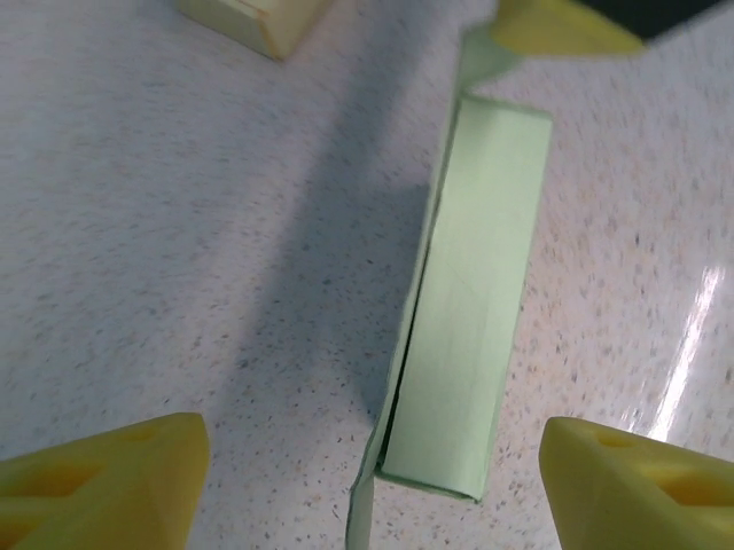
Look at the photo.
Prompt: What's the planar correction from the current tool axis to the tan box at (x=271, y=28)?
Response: 68 millimetres to the left and 85 millimetres up

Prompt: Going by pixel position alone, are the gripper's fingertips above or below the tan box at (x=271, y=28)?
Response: below

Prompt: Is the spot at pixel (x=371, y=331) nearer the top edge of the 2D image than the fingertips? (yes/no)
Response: yes

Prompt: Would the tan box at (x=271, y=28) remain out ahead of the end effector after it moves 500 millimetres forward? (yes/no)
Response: no

